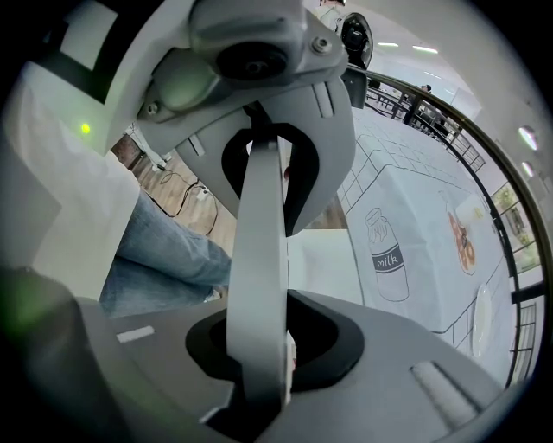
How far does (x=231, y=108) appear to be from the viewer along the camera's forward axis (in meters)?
0.04

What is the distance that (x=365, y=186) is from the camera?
0.27 m

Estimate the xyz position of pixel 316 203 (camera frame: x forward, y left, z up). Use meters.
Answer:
(0.086, -0.027, 0.015)

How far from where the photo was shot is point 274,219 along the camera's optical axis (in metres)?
0.06

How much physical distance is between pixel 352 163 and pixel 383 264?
0.869 feet

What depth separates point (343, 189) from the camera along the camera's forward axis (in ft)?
1.22

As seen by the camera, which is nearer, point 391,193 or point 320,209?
point 320,209

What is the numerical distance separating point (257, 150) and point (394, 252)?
10.84 inches

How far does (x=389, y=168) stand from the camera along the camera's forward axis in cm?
19.7

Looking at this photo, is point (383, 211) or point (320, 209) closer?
point (320, 209)

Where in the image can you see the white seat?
(319, 260)

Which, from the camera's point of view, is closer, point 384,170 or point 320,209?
point 320,209

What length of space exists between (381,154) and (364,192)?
0.10 meters

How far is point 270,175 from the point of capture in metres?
0.08

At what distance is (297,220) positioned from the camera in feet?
0.33

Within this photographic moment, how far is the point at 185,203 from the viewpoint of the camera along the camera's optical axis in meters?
1.07

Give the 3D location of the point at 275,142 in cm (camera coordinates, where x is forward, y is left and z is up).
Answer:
(9.5, 0.1, 6.7)

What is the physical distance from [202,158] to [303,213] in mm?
75
